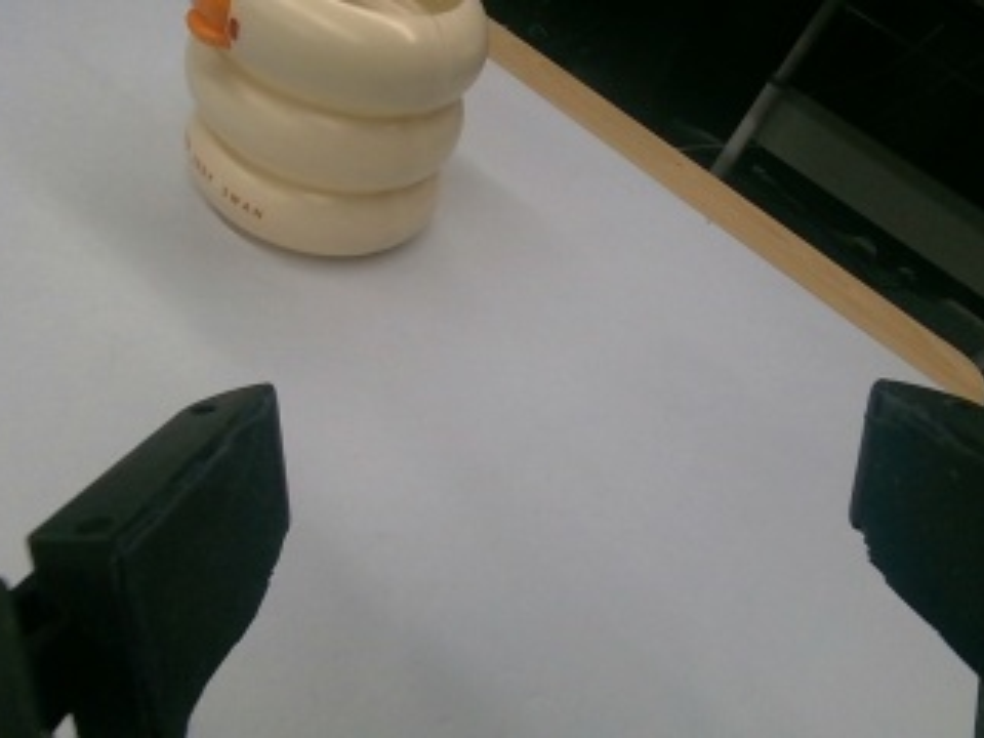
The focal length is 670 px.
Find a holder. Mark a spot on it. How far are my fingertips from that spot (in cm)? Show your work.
Where the fingertips would meet: at (564, 420), depth ≈ 11.2 cm
Holder: at (330, 127), depth ≈ 22.0 cm
Forward = object depth − fingertip depth = 22.0 − 11.2 = 10.8 cm
Right of the fingertips ≈ -6.9 cm
Down from the fingertips ≈ -8.9 cm
Distance = √(forward² + right² + down²) = √(10.8² + (-6.9)² + (-8.9)²) = 15.6 cm
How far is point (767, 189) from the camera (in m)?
2.067
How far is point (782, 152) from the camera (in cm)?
166.9
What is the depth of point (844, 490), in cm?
30.0
